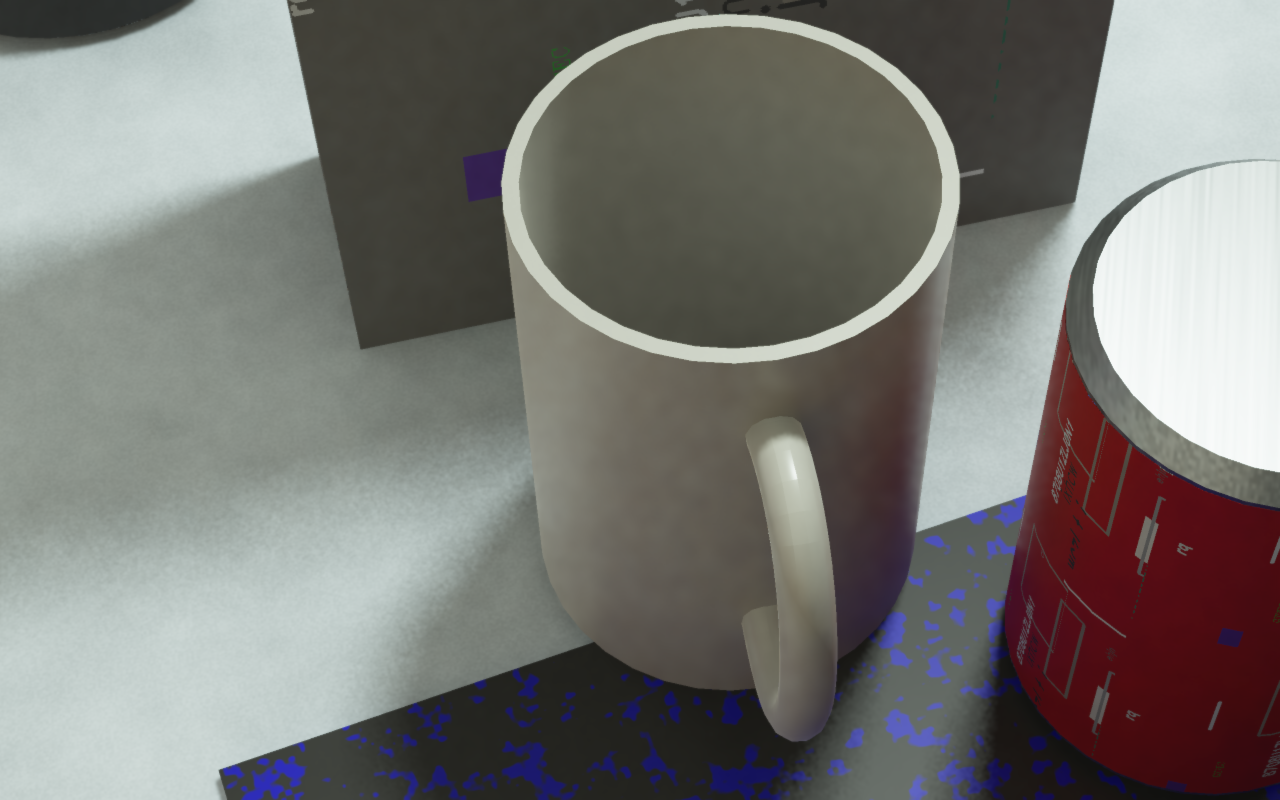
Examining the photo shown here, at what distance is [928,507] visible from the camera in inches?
19.71

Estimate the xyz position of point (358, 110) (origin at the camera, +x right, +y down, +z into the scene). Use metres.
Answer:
(-0.056, -0.058, 0.466)

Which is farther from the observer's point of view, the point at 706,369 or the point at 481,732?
the point at 481,732

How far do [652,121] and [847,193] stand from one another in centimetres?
4.1

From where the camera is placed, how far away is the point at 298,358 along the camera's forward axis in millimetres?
528

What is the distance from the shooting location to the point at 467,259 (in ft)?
1.678

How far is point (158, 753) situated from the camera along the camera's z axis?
1.546ft

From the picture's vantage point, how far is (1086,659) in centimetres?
43.3

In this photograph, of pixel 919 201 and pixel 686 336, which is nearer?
pixel 919 201

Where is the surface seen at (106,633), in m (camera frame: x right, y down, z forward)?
(-0.112, 0.049, 0.488)

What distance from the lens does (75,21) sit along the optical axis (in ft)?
1.901

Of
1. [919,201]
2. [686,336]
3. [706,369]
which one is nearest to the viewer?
[706,369]

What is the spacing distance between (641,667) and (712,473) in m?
0.079

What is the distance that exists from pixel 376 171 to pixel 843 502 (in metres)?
0.126

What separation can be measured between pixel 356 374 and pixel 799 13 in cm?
13.1

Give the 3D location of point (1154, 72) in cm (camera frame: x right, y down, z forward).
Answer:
(12.6, -8.0, 57.2)

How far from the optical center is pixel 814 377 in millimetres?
389

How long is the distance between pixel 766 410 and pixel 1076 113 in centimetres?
16.3

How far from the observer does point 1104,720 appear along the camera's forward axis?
44.3 centimetres

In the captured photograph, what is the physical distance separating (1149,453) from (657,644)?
124mm

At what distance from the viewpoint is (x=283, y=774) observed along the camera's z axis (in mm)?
464

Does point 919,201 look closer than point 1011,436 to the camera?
Yes

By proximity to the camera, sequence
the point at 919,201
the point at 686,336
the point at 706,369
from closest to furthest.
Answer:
the point at 706,369, the point at 919,201, the point at 686,336
